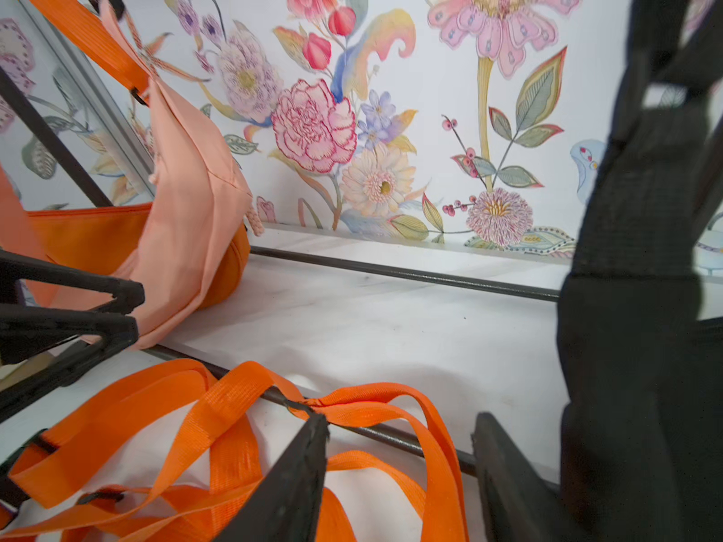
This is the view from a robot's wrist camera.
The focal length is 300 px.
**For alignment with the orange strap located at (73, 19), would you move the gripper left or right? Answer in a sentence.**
To line up with the orange strap located at (73, 19), the gripper must shift left.

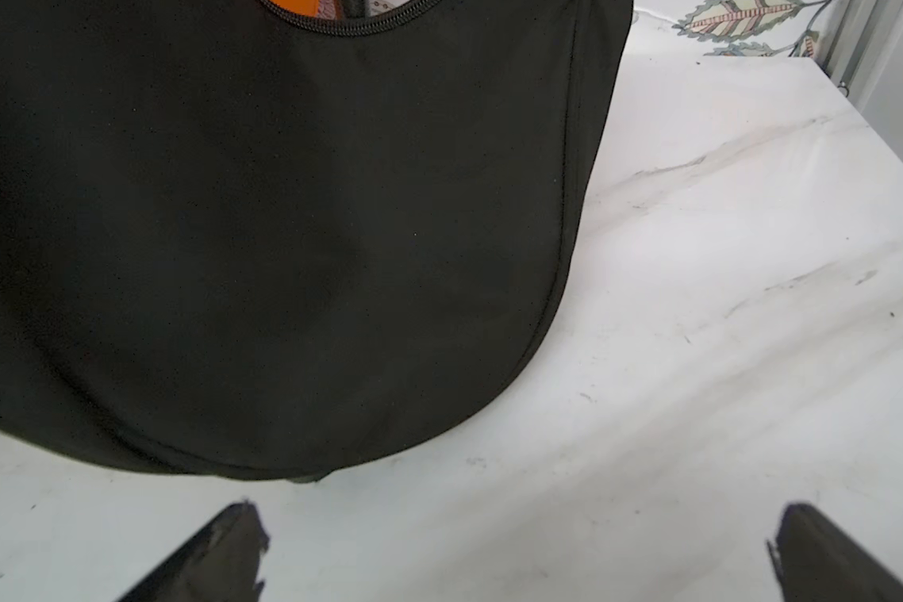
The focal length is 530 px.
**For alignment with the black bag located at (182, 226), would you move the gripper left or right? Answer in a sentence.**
To line up with the black bag located at (182, 226), the gripper must shift left.

